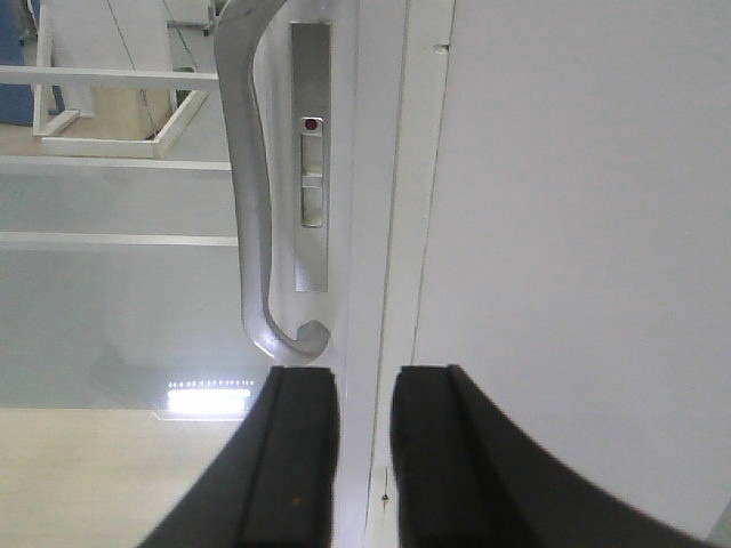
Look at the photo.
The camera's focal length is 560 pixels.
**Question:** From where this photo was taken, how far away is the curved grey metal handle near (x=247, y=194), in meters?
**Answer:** 0.364 meters.

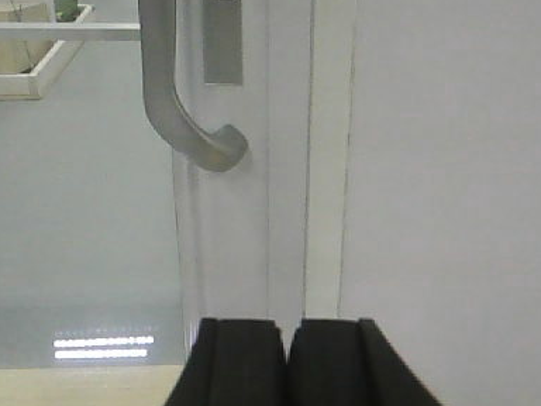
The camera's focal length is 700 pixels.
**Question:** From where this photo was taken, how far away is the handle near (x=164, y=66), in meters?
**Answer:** 0.440 meters.

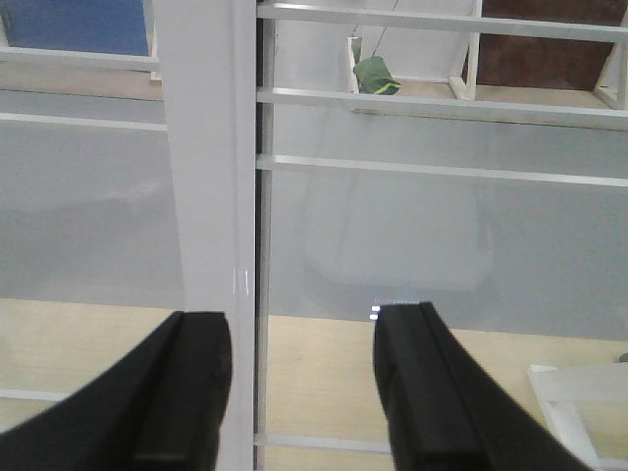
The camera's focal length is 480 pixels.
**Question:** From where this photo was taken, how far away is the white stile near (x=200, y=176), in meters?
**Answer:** 0.460 meters.

